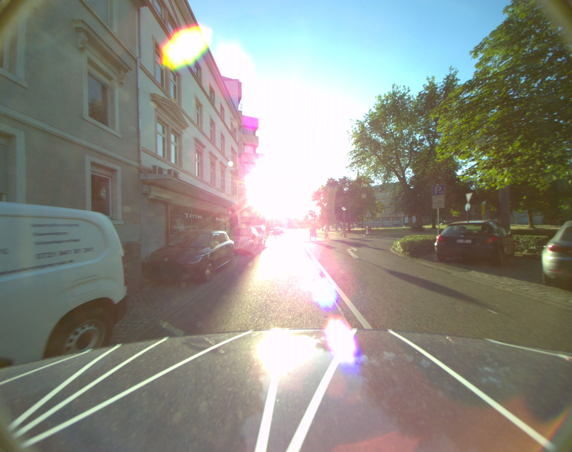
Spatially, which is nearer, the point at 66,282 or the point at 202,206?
the point at 66,282

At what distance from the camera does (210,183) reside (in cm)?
1738

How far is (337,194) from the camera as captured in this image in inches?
1866

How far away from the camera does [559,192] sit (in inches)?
921

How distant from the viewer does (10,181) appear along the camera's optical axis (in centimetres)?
496

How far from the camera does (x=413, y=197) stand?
2955cm

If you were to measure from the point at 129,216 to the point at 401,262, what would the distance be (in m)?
11.7

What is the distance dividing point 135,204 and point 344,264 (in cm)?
948

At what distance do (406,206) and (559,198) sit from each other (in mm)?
17076

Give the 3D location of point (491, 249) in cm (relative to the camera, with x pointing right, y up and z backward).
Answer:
(635, -67, -625)

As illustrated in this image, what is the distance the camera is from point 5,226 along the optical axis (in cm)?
173

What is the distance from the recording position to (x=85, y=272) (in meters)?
2.28

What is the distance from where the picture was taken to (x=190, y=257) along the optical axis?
5496 mm

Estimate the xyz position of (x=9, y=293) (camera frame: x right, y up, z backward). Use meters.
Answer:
(-2.32, -0.54, -1.68)

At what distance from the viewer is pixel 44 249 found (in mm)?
1944

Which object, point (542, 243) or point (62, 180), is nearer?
point (62, 180)

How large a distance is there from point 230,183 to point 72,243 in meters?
21.8

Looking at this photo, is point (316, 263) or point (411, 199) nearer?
point (316, 263)

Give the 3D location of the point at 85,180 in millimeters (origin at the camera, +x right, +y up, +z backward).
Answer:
(-6774, 1602, -6747)

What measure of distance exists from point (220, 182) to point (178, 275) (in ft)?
53.4

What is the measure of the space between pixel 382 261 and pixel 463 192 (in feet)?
110

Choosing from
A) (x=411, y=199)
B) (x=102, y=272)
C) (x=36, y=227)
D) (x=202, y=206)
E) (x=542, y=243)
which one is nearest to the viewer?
(x=36, y=227)

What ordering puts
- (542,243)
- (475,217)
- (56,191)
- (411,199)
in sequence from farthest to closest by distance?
(475,217) → (411,199) → (542,243) → (56,191)
